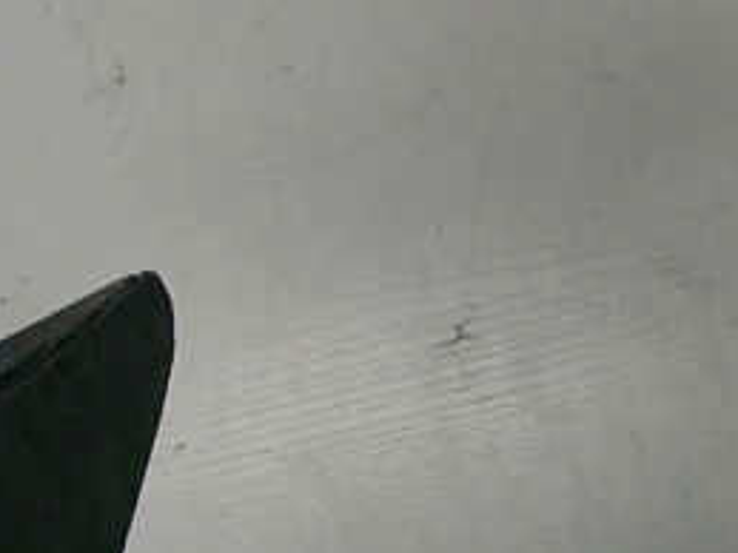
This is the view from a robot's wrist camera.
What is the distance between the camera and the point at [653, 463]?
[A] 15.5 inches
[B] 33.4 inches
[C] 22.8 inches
A
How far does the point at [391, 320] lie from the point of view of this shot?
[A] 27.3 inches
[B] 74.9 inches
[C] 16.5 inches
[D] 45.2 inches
C
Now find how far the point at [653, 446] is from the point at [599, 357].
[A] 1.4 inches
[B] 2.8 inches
A
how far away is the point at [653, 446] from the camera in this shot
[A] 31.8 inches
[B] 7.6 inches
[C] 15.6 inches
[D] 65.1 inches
C
